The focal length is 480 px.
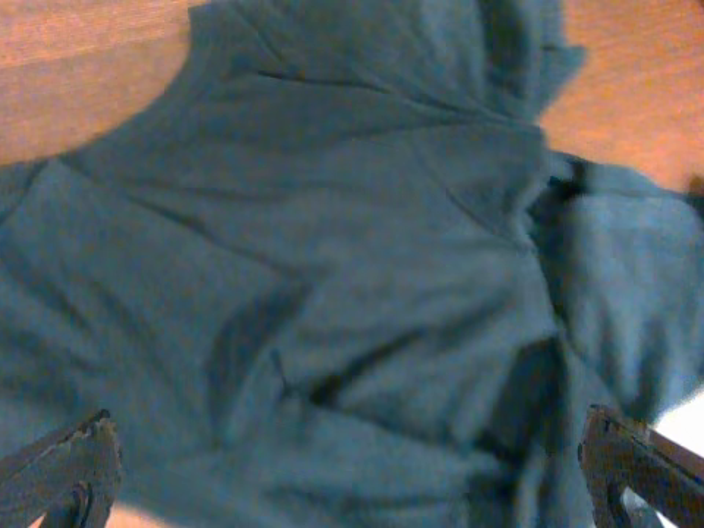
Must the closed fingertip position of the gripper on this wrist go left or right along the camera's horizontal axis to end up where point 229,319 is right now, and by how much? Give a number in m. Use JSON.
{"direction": "left", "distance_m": 0.078}

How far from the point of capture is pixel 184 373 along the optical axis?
0.29 meters

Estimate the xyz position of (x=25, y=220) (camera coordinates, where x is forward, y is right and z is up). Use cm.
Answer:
(29.0, -19.9, 2.6)

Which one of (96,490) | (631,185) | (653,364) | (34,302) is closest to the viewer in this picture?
(96,490)

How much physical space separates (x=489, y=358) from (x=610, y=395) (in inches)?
3.44

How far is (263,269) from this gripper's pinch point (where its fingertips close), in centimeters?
23.2

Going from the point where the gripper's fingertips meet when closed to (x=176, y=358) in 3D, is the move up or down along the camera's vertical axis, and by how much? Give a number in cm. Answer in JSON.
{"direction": "down", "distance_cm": 2.5}

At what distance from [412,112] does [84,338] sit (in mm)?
276

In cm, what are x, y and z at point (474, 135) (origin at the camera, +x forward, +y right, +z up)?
(37.7, 9.7, 10.2)

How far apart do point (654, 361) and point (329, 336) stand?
23.7 cm

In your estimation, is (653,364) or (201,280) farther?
(653,364)

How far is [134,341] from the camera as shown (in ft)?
0.95

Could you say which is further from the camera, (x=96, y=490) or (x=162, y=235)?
(x=162, y=235)

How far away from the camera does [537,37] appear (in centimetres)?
41.3

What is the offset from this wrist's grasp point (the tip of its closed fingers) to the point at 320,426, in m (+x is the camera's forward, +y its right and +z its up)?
(0.211, -0.020, -0.070)

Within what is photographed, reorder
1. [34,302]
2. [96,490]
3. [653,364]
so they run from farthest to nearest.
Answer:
[653,364], [34,302], [96,490]

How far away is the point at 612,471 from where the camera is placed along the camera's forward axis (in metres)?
0.08

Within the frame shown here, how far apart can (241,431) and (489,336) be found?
0.18 metres

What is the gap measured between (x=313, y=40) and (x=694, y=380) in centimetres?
39.4

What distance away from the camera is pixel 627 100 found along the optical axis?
16.66 inches

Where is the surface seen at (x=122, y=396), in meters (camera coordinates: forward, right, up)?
(0.283, -0.137, -0.079)

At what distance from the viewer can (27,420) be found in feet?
0.89

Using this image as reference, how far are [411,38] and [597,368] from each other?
0.29 m

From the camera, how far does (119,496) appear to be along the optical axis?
10.73 inches

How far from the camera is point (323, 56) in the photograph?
0.36 meters

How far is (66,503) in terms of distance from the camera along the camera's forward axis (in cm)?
8.0

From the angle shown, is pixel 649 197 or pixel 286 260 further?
pixel 649 197
